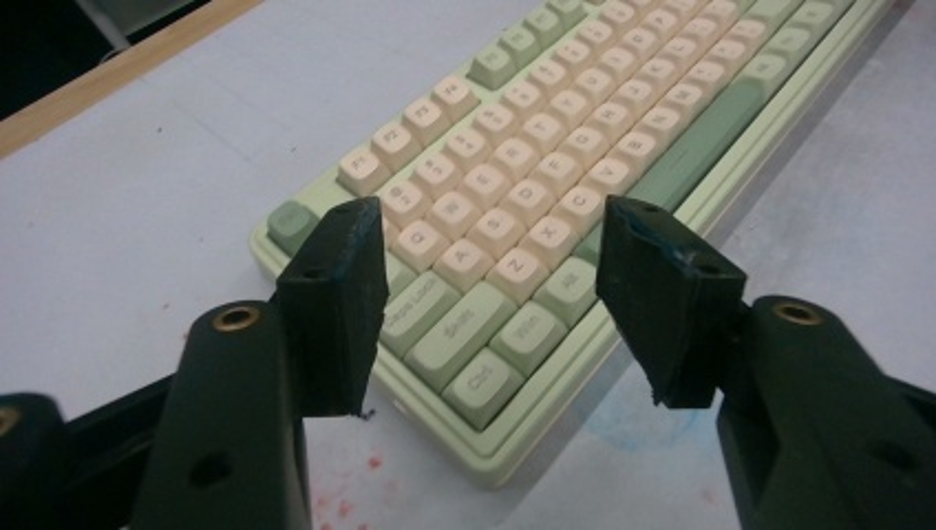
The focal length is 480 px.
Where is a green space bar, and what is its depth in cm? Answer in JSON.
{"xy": [687, 160], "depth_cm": 19.0}
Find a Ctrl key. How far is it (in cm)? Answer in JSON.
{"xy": [482, 389], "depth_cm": 15.1}
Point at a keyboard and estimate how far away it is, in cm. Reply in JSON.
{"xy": [639, 98], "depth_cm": 21.1}
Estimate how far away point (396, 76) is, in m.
0.300
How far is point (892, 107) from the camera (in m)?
0.226
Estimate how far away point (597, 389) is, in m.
0.175
